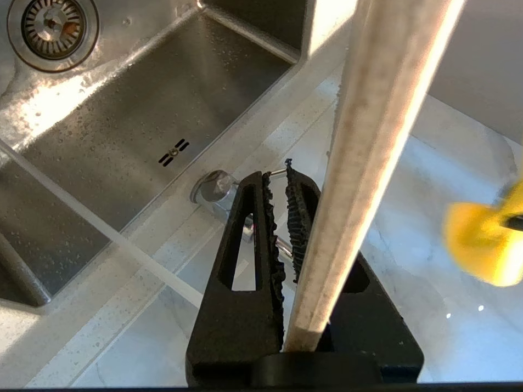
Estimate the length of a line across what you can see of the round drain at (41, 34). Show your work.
Physical size ≈ 11.0 cm
Opposite edges: (9, 34), (96, 34)
Size in the image = 96 - 9 = 87 px
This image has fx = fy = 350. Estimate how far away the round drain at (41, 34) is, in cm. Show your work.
Distance from the camera = focal length · physical size / size in the image = 350 · 11.0 / 87 = 44.3 cm
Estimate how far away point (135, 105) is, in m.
0.526
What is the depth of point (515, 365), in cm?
45.4
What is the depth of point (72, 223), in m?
0.457
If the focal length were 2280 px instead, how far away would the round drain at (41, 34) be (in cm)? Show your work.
Distance from the camera = focal length · physical size / size in the image = 2280 · 11.0 / 87 = 288.3 cm
